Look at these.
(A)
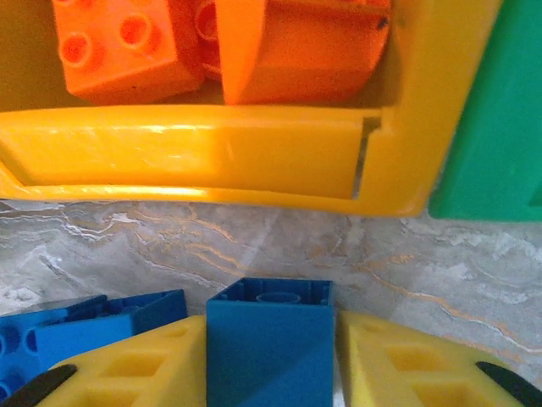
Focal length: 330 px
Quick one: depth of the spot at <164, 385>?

5.7 centimetres

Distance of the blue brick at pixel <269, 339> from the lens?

8.2 centimetres

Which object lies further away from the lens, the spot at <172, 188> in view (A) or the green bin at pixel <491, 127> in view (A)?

The spot at <172, 188> in view (A)

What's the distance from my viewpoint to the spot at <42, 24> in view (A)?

9.8 centimetres

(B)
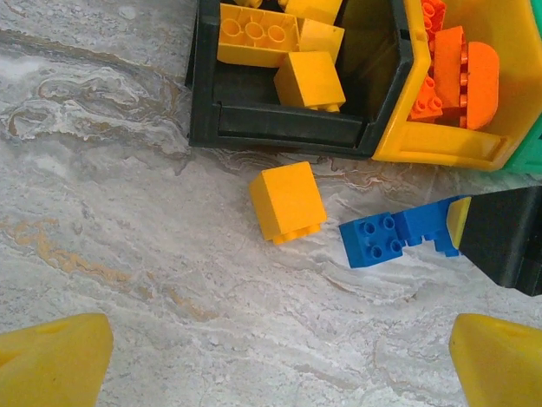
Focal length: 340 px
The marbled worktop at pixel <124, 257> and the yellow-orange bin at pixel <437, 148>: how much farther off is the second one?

4.7 centimetres

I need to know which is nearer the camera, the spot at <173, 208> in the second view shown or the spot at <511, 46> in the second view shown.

The spot at <173, 208> in the second view shown

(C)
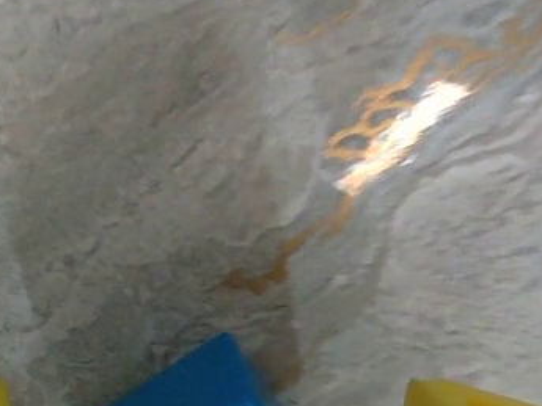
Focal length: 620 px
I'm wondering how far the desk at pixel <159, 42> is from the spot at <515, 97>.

5.8 centimetres

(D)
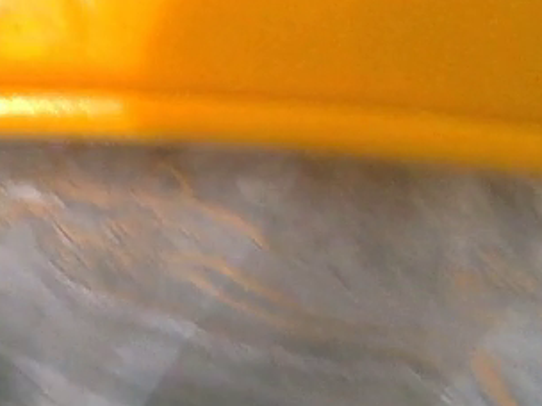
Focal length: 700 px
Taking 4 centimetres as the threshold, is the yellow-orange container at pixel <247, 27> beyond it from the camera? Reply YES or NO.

YES

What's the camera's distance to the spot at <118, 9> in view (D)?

7.6 centimetres

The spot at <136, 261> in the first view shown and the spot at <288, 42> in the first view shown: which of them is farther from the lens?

The spot at <136, 261> in the first view shown

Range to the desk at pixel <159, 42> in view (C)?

8.8 centimetres

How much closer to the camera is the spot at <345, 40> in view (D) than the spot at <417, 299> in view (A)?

2.8 centimetres

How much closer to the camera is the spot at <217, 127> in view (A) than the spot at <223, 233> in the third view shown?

2.8 centimetres

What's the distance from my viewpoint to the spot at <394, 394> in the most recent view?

11.0 centimetres

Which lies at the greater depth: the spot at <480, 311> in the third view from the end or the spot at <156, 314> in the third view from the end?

The spot at <480, 311> in the third view from the end

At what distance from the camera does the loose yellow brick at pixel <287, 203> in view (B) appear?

19.7 centimetres

